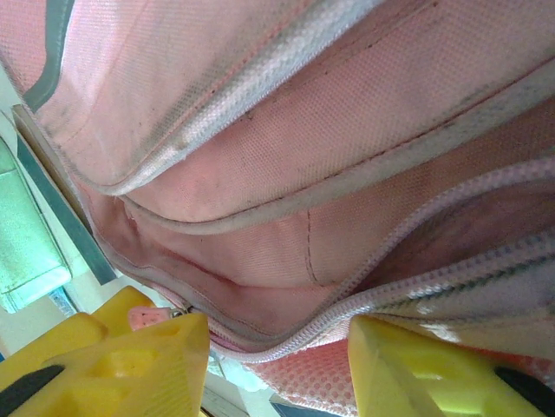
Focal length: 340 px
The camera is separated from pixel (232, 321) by 0.122 metres.
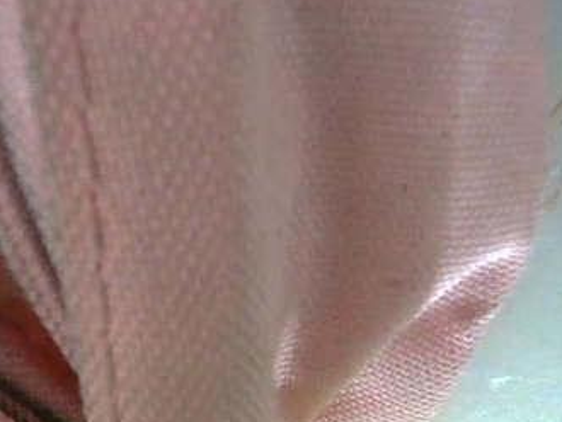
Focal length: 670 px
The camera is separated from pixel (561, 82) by 0.108 metres.
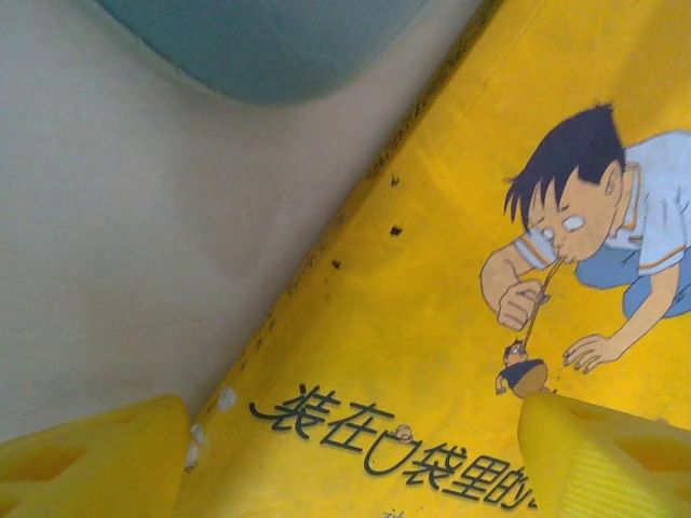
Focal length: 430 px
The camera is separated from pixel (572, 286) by 0.117 metres.
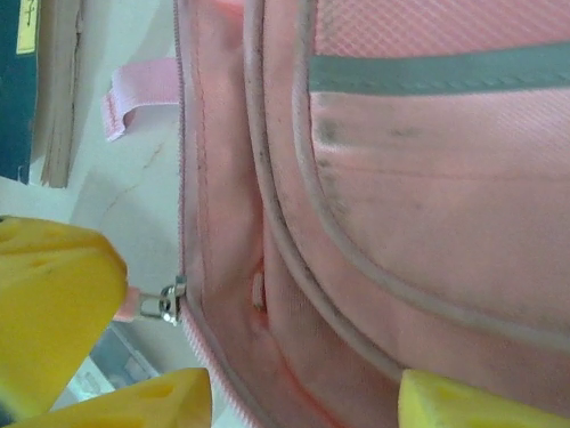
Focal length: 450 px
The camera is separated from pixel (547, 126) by 0.093 metres.
